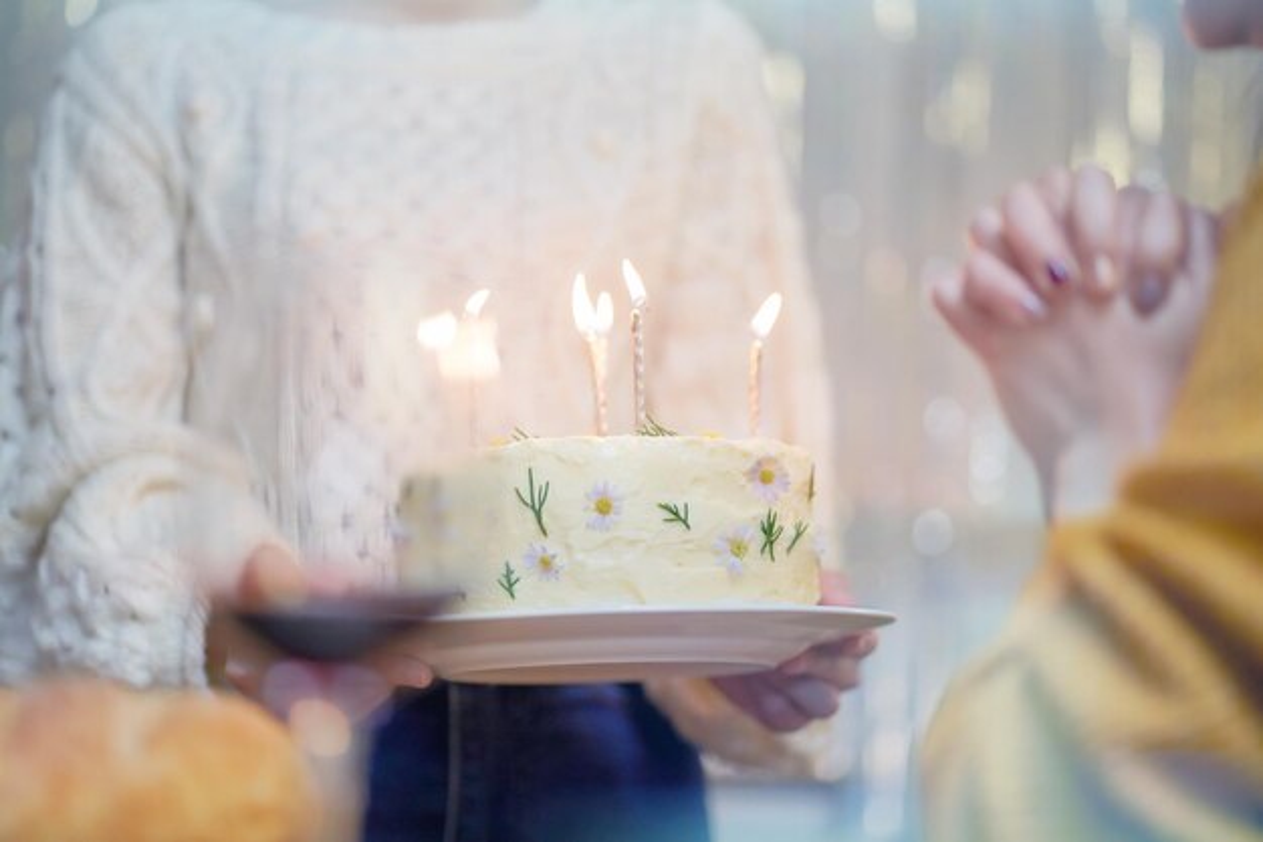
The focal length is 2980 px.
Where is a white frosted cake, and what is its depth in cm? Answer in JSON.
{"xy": [618, 525], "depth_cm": 117.7}
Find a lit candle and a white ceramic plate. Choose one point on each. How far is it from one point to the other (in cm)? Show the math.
Lit candle: at (638, 340), depth ≈ 131.0 cm
White ceramic plate: at (624, 643), depth ≈ 116.9 cm
Difference in the image plane ≈ 12.3 cm
Depth difference = 131.0 − 116.9 = 14.1 cm
Straight-line distance = √(difference in the image plane² + depth difference²) = √(12.3² + 14.1²) = 18.7 cm
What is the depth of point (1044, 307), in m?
1.16
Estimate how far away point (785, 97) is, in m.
1.48
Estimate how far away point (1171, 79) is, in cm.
143.6
